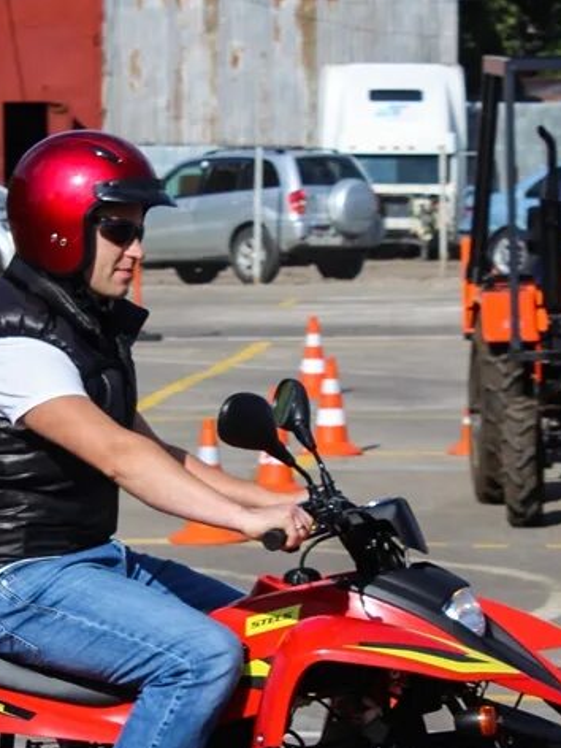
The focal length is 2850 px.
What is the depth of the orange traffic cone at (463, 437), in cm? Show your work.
Opposite edges: (467, 408), (449, 455)
True span ≈ 34.5 cm
Span in the image = sqrt((467 - 449)^2 + (455 - 408)^2) = 50 px
Distance = focal length * true span / span in the image = 2850 * 34.5 / 50 = 1966.5 cm
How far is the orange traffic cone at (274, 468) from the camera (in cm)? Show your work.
Opposite edges: (284, 435), (284, 494)
True span ≈ 35.7 cm
Span in the image = 494 - 435 = 59 px
Distance = focal length * true span / span in the image = 2850 * 35.7 / 59 = 1724.5 cm
